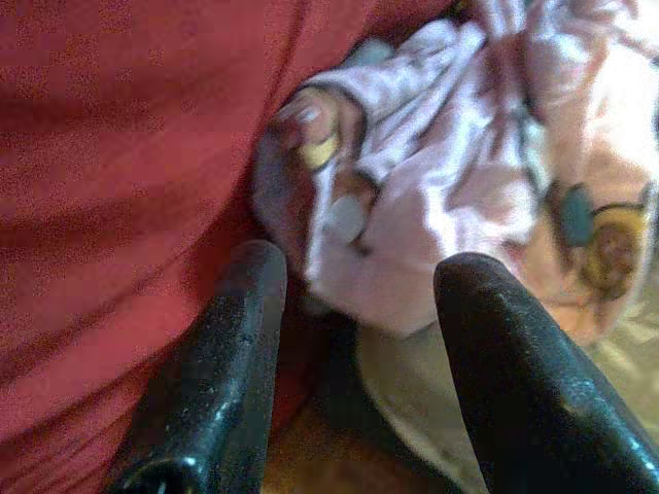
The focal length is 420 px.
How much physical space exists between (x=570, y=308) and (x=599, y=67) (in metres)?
0.208

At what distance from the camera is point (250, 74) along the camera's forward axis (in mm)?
160

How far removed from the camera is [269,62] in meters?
0.168

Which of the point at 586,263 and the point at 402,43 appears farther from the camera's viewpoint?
the point at 402,43

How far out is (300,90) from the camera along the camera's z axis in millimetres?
283

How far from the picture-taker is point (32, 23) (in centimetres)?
7.3

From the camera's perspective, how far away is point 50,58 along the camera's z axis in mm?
80

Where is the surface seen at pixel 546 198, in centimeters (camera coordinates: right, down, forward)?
(18.2, -4.2, 34.4)

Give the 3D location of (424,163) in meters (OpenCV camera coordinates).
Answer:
(0.075, -0.067, 0.324)

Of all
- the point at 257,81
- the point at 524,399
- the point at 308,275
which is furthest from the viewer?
the point at 308,275

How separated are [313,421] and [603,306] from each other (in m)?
0.538

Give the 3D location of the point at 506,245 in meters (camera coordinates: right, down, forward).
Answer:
(0.133, -0.002, 0.309)

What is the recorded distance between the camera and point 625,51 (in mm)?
363

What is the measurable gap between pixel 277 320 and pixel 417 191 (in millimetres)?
240

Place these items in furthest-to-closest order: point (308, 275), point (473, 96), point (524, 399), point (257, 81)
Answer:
point (473, 96) → point (308, 275) → point (257, 81) → point (524, 399)

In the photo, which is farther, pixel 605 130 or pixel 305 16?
pixel 605 130

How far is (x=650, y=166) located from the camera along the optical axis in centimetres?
30.6

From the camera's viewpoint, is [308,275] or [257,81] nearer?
[257,81]

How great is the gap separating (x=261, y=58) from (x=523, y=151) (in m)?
0.253

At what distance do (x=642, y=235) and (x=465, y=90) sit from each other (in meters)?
0.185

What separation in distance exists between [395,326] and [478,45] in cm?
31.5

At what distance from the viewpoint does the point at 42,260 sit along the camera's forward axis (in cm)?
12.2

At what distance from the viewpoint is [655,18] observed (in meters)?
0.379
